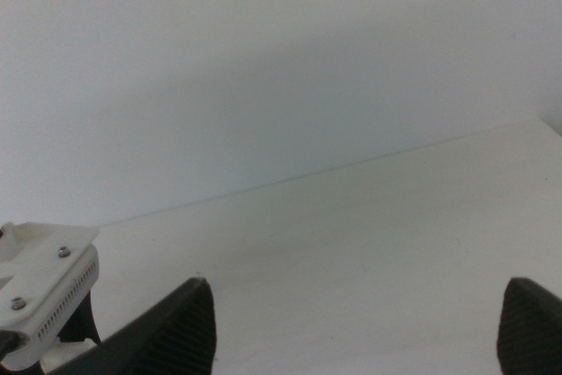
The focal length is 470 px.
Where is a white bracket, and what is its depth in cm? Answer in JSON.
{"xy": [42, 281], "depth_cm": 27.7}
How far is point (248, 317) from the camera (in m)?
0.439
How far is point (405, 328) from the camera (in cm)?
37.1
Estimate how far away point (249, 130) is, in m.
0.652
